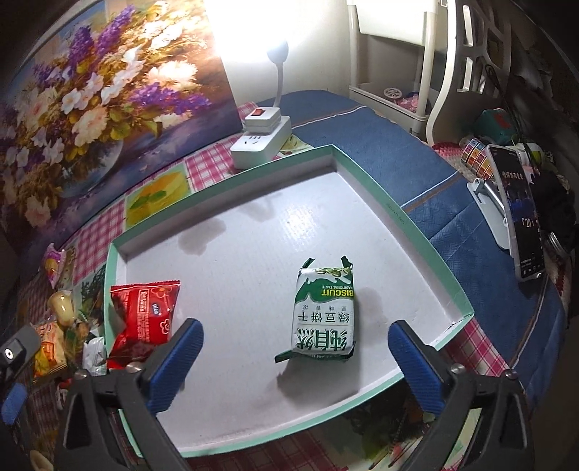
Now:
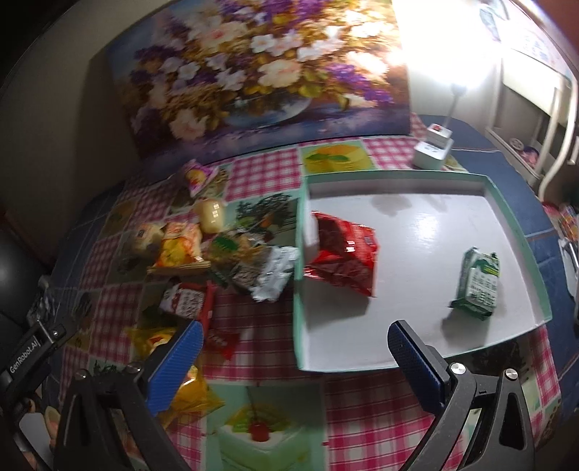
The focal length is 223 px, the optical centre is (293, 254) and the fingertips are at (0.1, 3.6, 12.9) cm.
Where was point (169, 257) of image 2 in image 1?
[40, 366]
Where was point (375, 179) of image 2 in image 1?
[179, 213]
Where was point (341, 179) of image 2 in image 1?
[142, 229]
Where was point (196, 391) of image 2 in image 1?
out of view
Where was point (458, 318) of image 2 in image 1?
[301, 368]
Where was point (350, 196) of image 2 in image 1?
[159, 244]
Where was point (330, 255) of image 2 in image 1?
[119, 342]
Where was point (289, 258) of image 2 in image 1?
[96, 351]
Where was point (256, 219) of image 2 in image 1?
[93, 299]
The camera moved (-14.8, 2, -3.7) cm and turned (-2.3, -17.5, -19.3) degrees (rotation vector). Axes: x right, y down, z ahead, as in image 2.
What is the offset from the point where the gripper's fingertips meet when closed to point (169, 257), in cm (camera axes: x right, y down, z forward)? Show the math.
Same point in image 1: (40, 366)
Lens distortion: too large to triangulate
Estimated depth: about 23.6 cm
Right of the camera: about -14.7 cm
Down from the camera: about 0.3 cm
Offset = (right, down, depth) - fingertips = (-14.7, 0.3, 23.6) - (0.1, 3.6, 12.9) = (-14.8, -3.3, 10.7) cm
Between the fingers? no
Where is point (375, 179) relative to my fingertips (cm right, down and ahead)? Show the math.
Same point in image 1: (179, 213)
Lens distortion: too large to triangulate
Estimated depth: about 27.8 cm
Right of the camera: about 11.2 cm
Down from the camera: about -10.3 cm
Offset = (right, down, depth) - fingertips = (11.2, -10.3, 27.8) - (0.1, 3.6, 12.9) = (11.1, -13.9, 14.9) cm
Between the fingers? no
